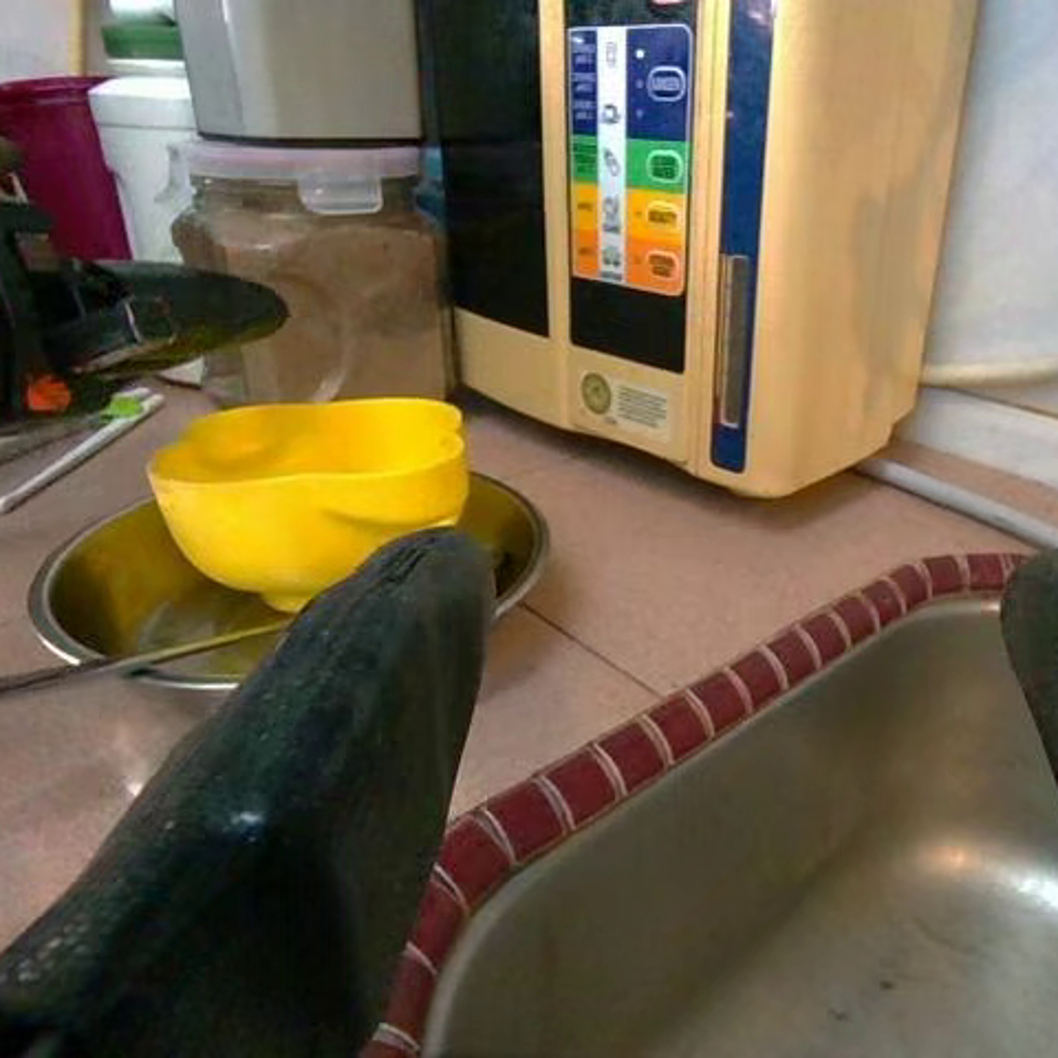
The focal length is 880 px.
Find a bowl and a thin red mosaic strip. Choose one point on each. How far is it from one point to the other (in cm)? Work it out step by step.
Bowl: at (278, 497), depth ~ 26.4 cm
Thin red mosaic strip: at (538, 814), depth ~ 23.9 cm
Gap across the image ~ 12.0 cm
Depth gap = 26.4 - 23.9 = 2.5 cm
Distance = sqrt(gap across the image**2 + depth gap**2) = sqrt(12.0**2 + 2.5**2) = 12.3 cm
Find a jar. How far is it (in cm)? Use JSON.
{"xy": [322, 225], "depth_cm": 40.6}
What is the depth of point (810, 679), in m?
0.32
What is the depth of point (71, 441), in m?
0.46
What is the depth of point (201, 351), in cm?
27.9
